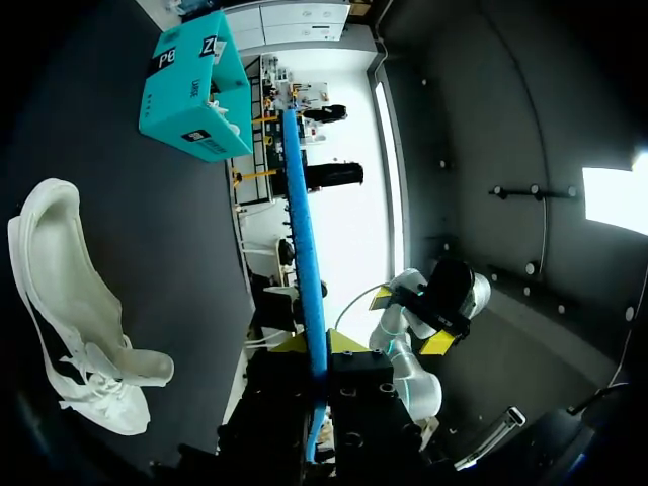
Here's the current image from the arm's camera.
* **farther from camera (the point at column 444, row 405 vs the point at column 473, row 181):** the point at column 444, row 405
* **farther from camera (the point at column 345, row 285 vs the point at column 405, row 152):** the point at column 345, row 285
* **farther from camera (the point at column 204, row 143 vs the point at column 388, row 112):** the point at column 388, row 112
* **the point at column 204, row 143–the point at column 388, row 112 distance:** 3.0 m
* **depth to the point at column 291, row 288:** 2.5 m
